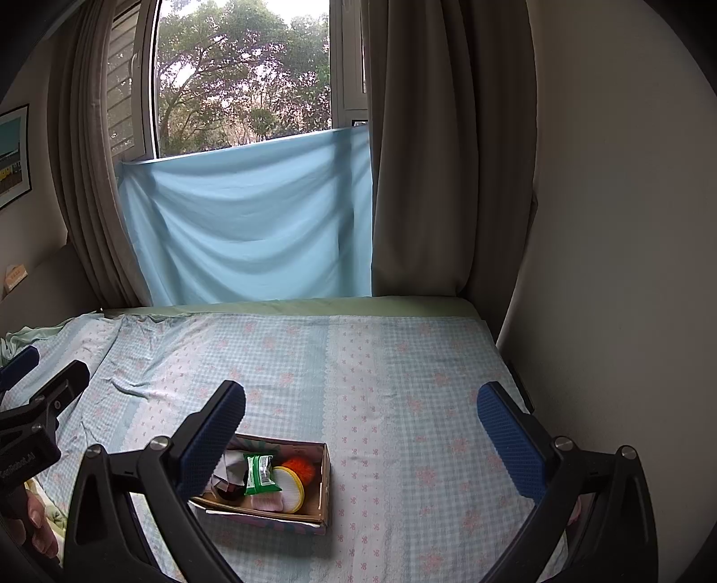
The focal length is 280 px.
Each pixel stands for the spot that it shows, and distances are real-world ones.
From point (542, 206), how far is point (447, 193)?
13.16 inches

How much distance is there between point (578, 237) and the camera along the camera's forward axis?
56.9 centimetres

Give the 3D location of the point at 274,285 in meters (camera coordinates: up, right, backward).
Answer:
(0.097, -0.408, -1.269)

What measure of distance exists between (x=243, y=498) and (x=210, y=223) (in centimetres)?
109.2

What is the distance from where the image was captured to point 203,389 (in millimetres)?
699

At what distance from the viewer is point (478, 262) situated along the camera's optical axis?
0.96m

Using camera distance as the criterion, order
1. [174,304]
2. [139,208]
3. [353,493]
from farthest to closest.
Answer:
[174,304] > [139,208] > [353,493]

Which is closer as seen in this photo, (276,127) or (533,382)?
(533,382)

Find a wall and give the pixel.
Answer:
(628, 224)

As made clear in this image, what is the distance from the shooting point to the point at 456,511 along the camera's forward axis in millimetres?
423

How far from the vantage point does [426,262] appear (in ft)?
3.15

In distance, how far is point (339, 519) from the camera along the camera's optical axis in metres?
0.43

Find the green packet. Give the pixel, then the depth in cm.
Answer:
[260,473], 43.7 cm

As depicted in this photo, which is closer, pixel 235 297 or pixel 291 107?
pixel 291 107

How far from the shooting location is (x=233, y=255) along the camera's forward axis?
3.830 ft

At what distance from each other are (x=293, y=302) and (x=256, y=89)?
0.91m

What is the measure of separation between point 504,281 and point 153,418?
1299mm

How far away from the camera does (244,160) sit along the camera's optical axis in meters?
0.93

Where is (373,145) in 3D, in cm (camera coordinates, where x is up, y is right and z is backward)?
(51.5, 4.7, -77.8)
